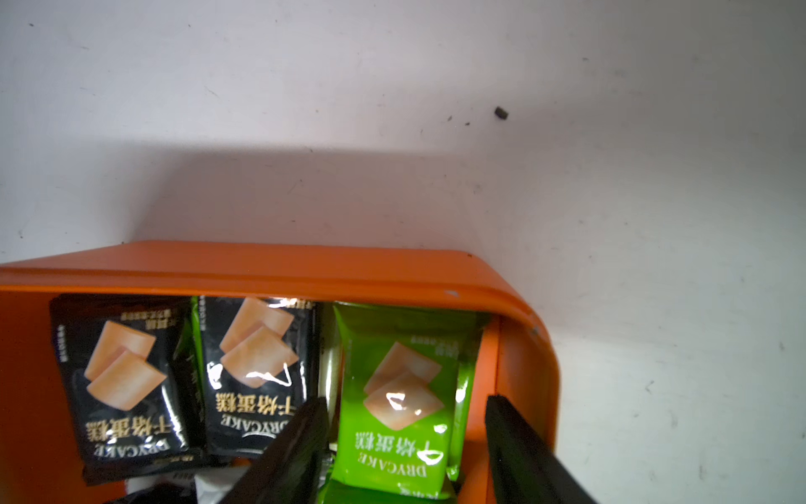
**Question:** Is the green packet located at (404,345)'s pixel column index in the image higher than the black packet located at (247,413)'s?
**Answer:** Yes

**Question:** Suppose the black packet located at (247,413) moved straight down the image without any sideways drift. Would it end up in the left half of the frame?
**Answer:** Yes

